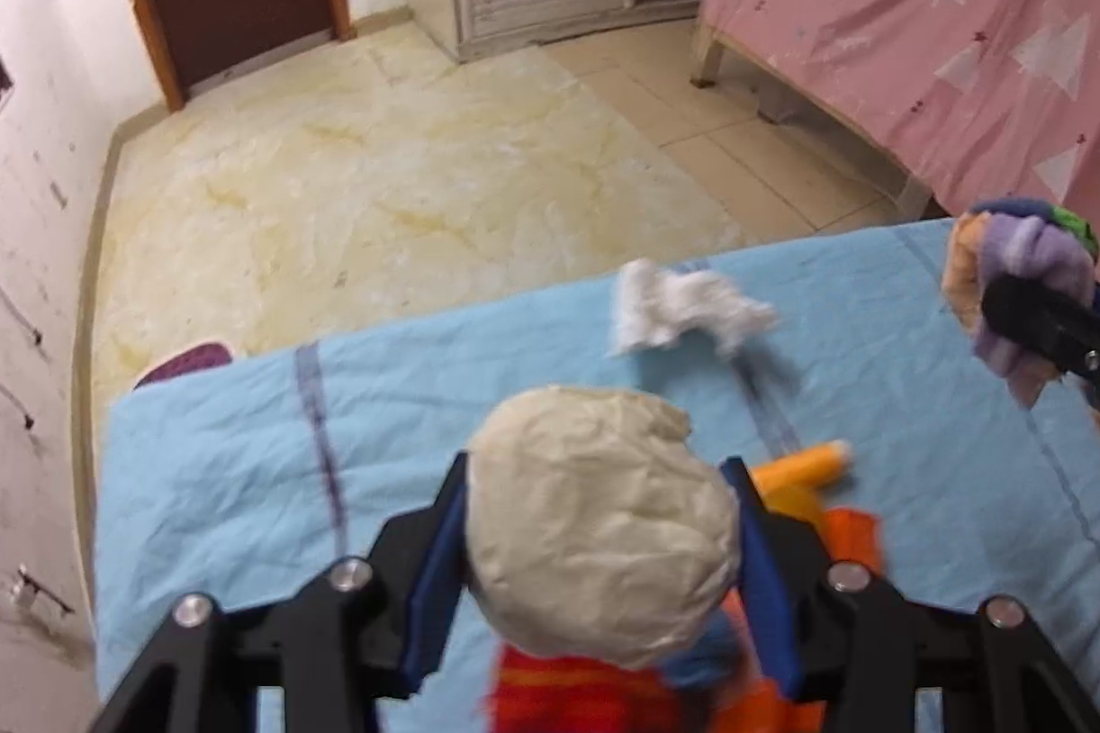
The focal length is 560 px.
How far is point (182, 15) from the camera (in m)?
1.483
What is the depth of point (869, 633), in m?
0.063
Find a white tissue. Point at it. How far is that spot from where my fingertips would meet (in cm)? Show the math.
Where the fingertips would meet: at (597, 485), depth ≈ 13.1 cm
White tissue: at (657, 305), depth ≈ 25.4 cm
Ahead = object depth − fingertip depth = 25.4 − 13.1 = 12.3 cm
Right of the fingertips ≈ 2.7 cm
Down from the fingertips ≈ -5.1 cm
Straight-line distance = √(ahead² + right² + down²) = √(12.3² + 2.7² + (-5.1)²) = 13.6 cm
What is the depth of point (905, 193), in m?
1.311
